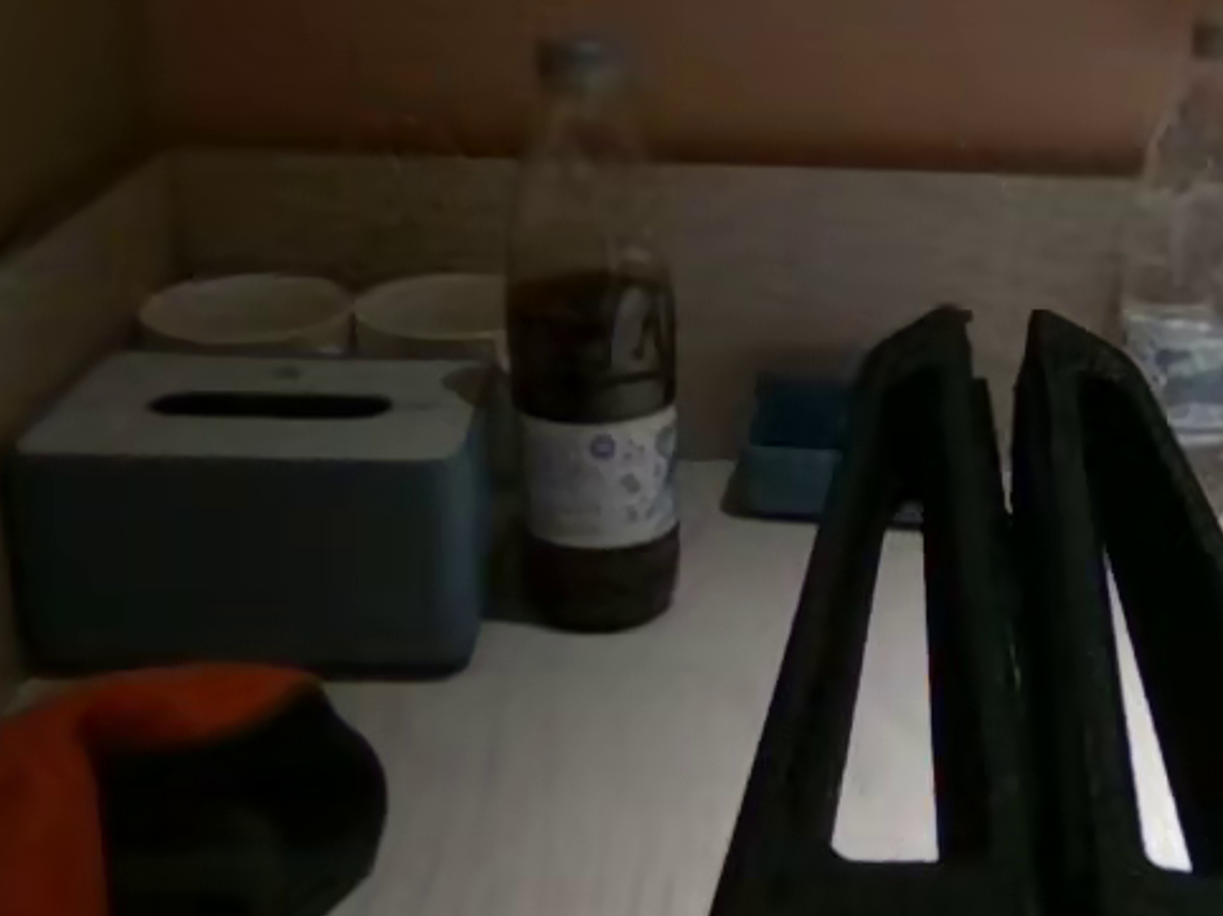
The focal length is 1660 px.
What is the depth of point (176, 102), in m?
0.736
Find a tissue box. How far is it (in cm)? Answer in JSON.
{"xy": [249, 496], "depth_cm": 57.4}
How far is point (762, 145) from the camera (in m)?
0.771
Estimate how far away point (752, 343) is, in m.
0.786
